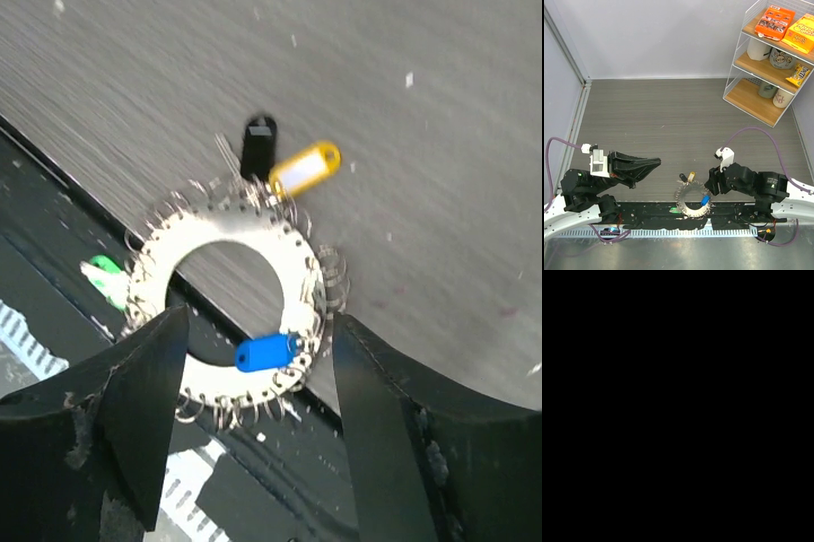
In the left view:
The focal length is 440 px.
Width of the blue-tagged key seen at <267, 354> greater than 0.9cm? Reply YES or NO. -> YES
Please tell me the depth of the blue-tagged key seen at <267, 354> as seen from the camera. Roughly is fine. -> 28cm
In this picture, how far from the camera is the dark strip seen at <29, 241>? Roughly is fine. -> 35cm
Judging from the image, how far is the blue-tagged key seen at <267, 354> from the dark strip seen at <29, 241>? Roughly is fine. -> 21cm
